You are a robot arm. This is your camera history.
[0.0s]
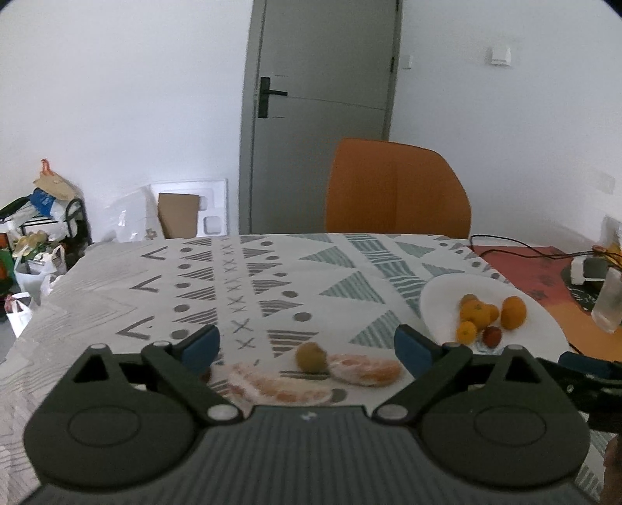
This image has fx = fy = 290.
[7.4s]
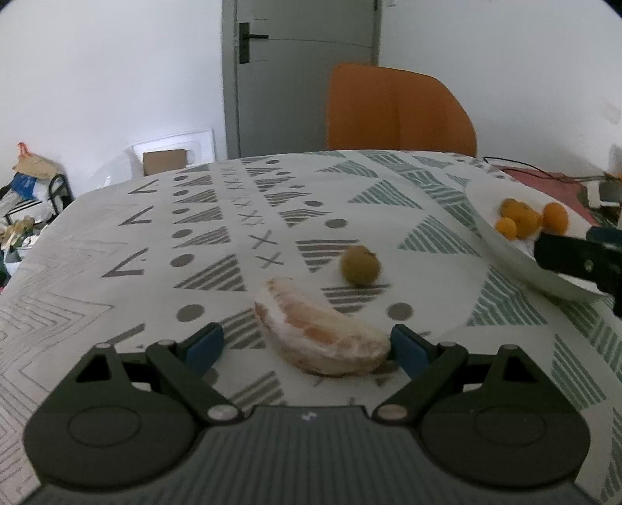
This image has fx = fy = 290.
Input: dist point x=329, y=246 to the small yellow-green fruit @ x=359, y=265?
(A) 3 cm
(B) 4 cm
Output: B
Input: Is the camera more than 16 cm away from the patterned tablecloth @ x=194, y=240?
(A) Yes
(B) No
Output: A
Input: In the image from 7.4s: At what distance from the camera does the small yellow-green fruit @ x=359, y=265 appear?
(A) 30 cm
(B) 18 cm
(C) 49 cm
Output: B
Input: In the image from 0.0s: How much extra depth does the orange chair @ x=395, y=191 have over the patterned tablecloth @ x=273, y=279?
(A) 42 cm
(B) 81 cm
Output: A
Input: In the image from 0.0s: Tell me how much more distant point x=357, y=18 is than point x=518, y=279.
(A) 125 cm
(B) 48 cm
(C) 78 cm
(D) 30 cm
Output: C
